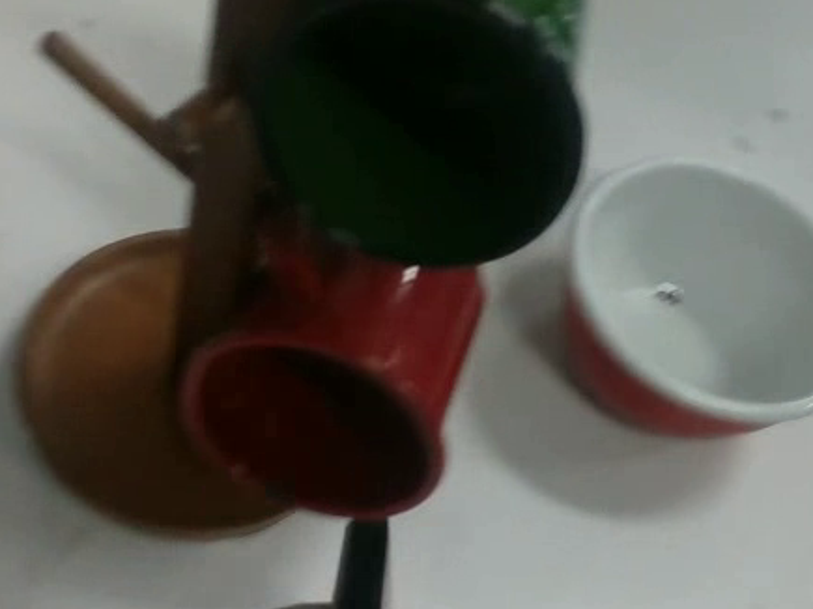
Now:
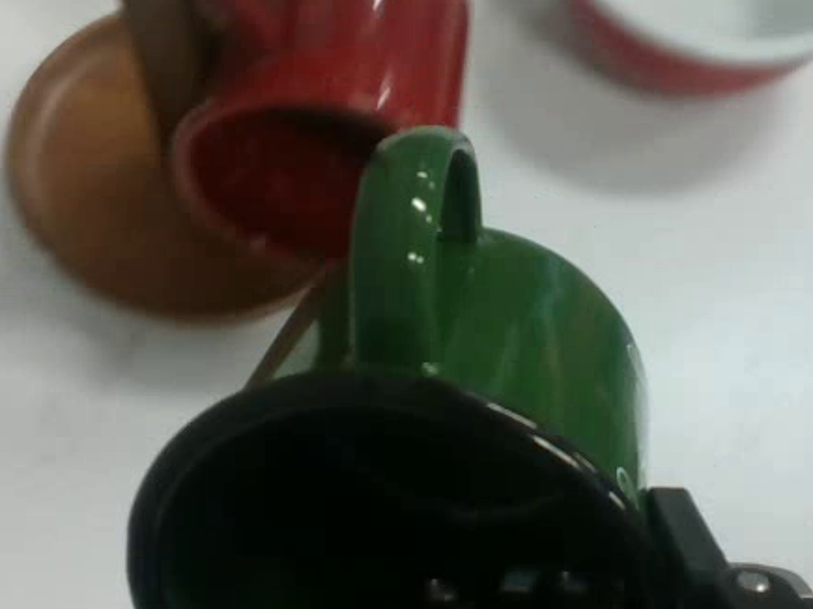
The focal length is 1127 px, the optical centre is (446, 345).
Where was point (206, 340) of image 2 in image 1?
[155, 550]
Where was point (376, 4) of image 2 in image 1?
[405, 286]
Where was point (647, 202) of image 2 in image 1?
[601, 518]
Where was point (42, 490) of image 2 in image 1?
out of view
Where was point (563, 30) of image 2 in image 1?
[555, 345]
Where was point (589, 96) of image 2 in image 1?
[566, 408]
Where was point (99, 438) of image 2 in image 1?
out of view
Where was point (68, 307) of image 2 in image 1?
[32, 486]
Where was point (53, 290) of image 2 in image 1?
[23, 467]
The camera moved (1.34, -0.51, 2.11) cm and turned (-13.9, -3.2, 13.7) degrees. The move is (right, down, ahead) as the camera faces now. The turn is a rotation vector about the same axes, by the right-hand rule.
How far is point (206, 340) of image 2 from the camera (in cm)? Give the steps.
Same point in image 1: (155, 550)
Lens distortion: small
With the camera's turn undone = (155, 550) rotated by (13.9, 3.2, -13.7) degrees = (249, 330)
Parallax in x = 249 - 206 = 43 px
Pixels from centre = 249 - 446 = -197 px
Depth = (focal length * move right - pixels from centre * move ahead) / parallax = (1127 * 1.34 - (-197) * 2.11) / 43 = (1510.18 - (-415.67)) / 43 = 1925.85 / 43 = 44.8 cm
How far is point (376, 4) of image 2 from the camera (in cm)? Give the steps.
Same point in image 1: (405, 286)
Lens distortion: small
With the camera's turn undone = (405, 286) rotated by (13.9, 3.2, -13.7) degrees = (420, 10)
Parallax in x = 420 - 376 = 44 px
Pixels from centre = 420 - 446 = -26 px
Depth = (focal length * move right - pixels from centre * move ahead) / parallax = (1127 * 1.34 - (-26) * 2.11) / 44 = (1510.18 - (-54.86)) / 44 = 1565.04 / 44 = 35.6 cm
